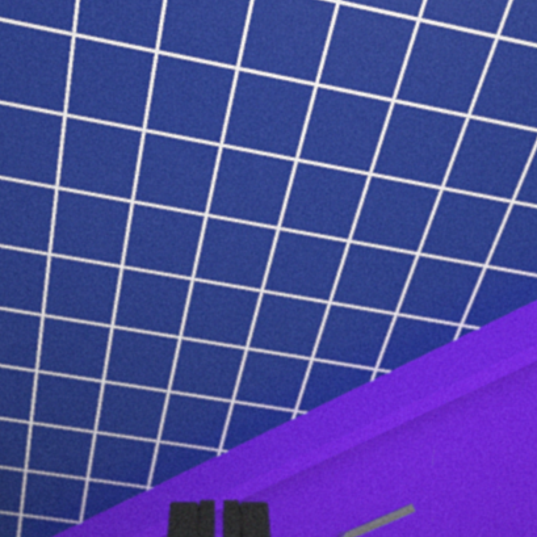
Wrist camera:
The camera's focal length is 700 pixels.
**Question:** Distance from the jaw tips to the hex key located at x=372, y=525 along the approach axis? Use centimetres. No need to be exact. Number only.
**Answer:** 16

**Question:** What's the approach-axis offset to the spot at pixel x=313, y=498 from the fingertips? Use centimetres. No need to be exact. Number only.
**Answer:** 16

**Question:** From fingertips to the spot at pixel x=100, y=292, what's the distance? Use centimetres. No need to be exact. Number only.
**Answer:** 18

